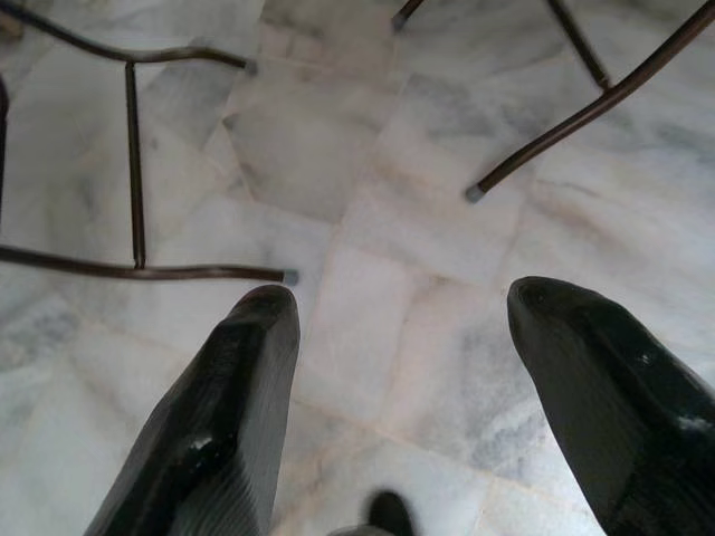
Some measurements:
Work out how far the pale marble floor at (369, 213) is from the camera's viewpoint.
A. 16.6 in
B. 30.7 in
Answer: B.
What is the depth value of the surface at (330, 154)?
A. 8.1 in
B. 65.8 in
C. 32.7 in
D. 16.2 in
Answer: C.
Guess how far the surface at (239, 354) is from the lens.
A. 4.5 in
B. 2.6 in
Answer: B.
I'd like the distance from the camera to the surface at (416, 331).
A. 27.4 in
B. 42.2 in
C. 65.1 in
Answer: A.
